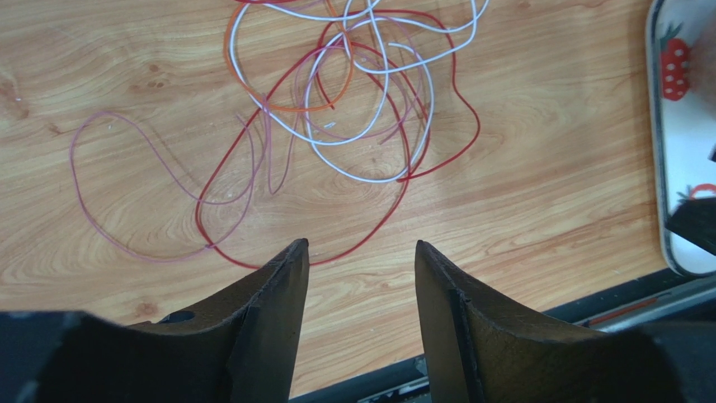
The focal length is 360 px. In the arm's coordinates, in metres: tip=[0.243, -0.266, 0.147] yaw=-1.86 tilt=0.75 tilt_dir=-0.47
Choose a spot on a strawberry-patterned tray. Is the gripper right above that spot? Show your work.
Strawberry-patterned tray: at (682, 121)
Where the gripper would land: (333, 204)
Offset right in the image ≈ 0.304 m
Offset up in the image ≈ 0.069 m
Image right, in the arm's axes = (cos(yaw), sin(yaw)) = (cos(-1.86), sin(-1.86)) = (-0.285, -0.958)
Image up, in the arm's axes = (-sin(yaw), cos(yaw)) = (0.958, -0.285)
Move = offset right · image right + offset up · image up = 0.304 · (-0.285, -0.958) + 0.069 · (0.958, -0.285) = (-0.021, -0.311) m
Goal = tip + move = (0.243, -0.266) + (-0.021, -0.311) = (0.222, -0.577) m
Length of the move = √((-0.021)² + (-0.311)²) = 0.312 m
Lined up (within 0.02 m)? 0.312 ≥ 0.02, so no
